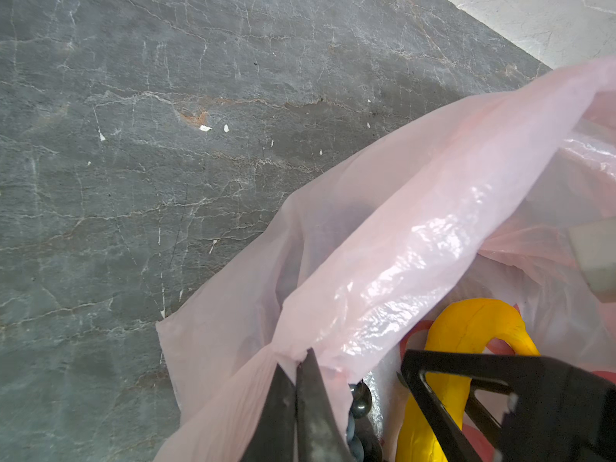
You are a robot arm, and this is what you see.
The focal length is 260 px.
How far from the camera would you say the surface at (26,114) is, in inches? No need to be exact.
5
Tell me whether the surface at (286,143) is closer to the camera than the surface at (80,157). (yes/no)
no
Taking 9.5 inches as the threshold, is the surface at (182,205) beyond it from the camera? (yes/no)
no
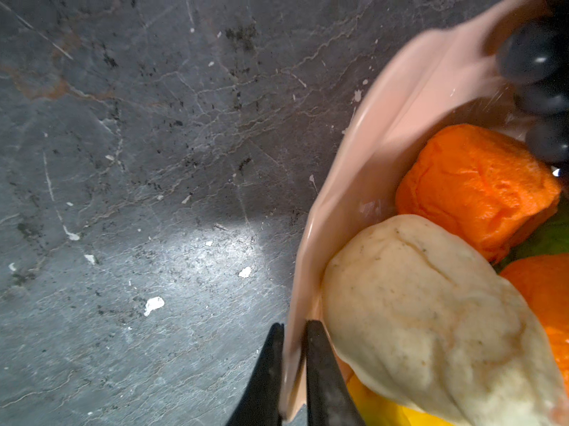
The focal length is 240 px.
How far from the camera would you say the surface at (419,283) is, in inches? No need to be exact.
3
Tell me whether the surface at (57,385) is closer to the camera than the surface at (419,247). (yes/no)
no
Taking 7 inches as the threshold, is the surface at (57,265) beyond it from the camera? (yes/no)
no
